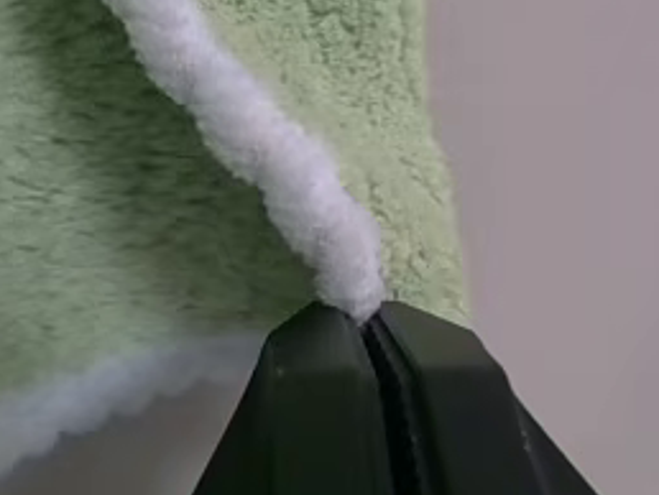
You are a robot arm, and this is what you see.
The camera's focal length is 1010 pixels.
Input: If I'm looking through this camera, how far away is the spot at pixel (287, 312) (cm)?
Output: It's roughly 10.3 cm from the lens.
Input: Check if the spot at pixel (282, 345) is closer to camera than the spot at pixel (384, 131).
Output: Yes.
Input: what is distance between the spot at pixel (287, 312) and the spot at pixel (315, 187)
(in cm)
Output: It comes to 2.0 cm.
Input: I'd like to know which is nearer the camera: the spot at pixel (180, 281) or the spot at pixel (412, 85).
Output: Closer: the spot at pixel (180, 281)
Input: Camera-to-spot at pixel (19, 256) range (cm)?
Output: 8.4 cm or so.
